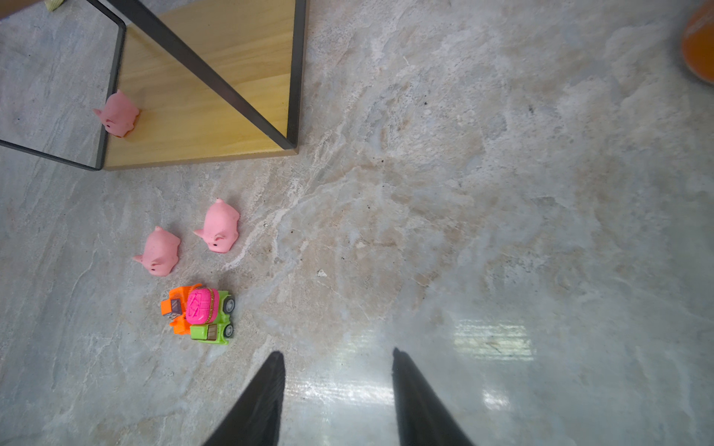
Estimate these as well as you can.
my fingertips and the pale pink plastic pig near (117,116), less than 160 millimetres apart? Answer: No.
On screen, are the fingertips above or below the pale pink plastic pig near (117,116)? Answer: Below.
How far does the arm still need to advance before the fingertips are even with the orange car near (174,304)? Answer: 11.9 centimetres.
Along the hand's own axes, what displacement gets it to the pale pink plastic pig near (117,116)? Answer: Left: 26.1 centimetres, then up: 5.9 centimetres, then forward: 26.3 centimetres.
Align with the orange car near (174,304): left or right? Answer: Left.
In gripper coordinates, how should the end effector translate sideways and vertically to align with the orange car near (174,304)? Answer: Left: 15.2 centimetres, then down: 8.3 centimetres.
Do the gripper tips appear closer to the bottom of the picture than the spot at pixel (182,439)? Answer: No.
